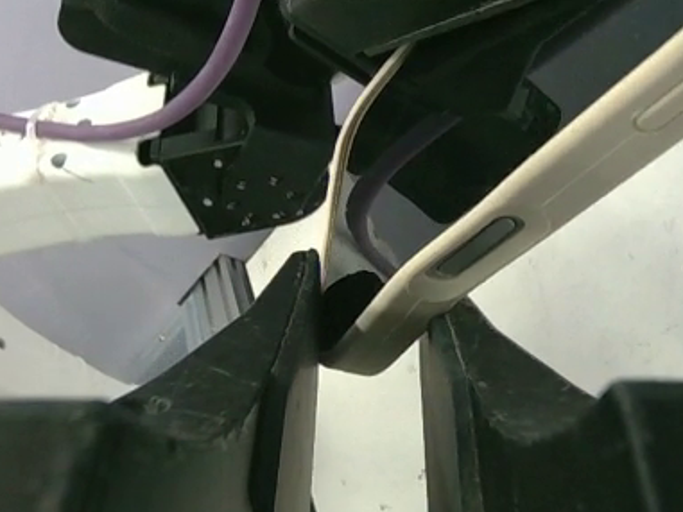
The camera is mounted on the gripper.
### If I'm looking through this camera, how far away is point 187,92, in cm? Reply in plain English.
Point 187,92 sits 25.8 centimetres from the camera.

### how far away is point 273,376 from the camera in this shot
[cm] Reply in plain English.
Point 273,376 is at a depth of 8.8 centimetres.

### How far away from the viewer does point 112,323 sit, in cm? Reply in plain English.
The camera is separated from point 112,323 by 90.0 centimetres.

### the camera and point 199,505 less than 7 centimetres apart?
Yes

